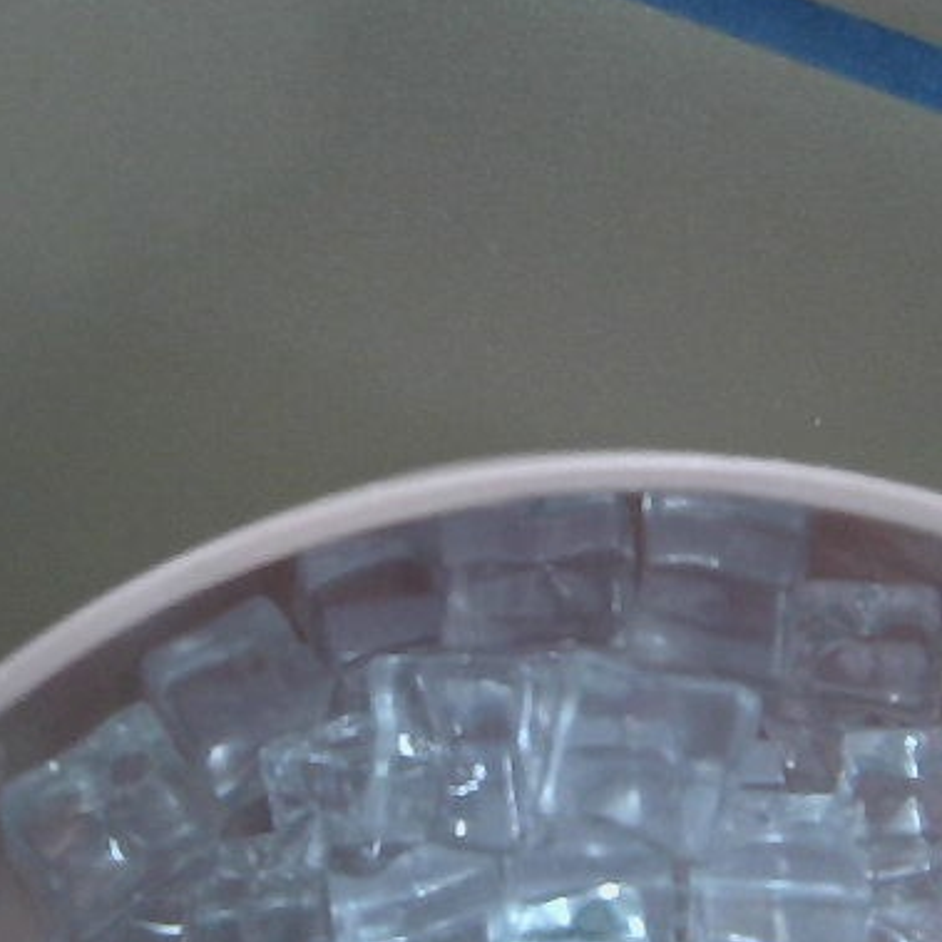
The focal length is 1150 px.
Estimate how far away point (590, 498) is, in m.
0.145
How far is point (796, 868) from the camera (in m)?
0.156
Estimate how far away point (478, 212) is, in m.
0.200
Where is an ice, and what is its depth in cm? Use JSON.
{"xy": [237, 684], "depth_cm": 16.8}
